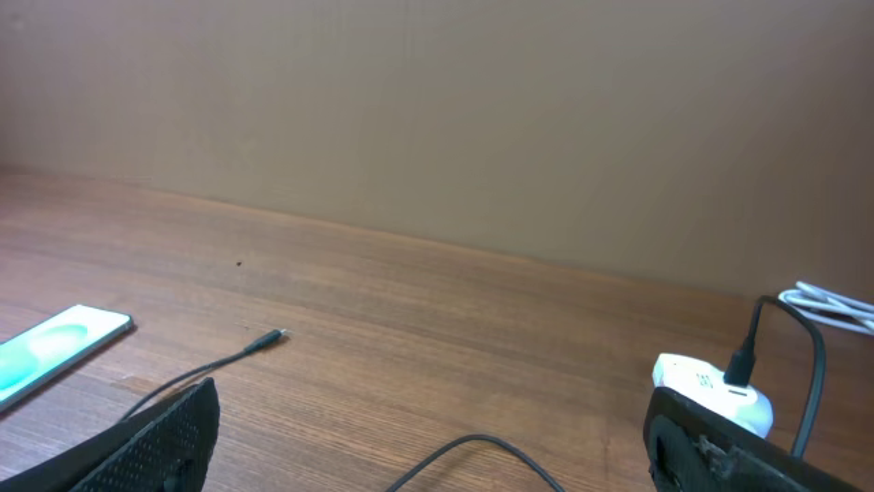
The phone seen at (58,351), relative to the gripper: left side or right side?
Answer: With the gripper as reference, the phone seen at (58,351) sits to the left.
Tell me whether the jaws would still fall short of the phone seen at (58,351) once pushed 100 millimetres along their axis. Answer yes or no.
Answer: yes
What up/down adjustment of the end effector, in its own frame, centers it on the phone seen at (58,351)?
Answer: In the tool frame, the vertical correction needed to align with the phone seen at (58,351) is 163 millimetres down.
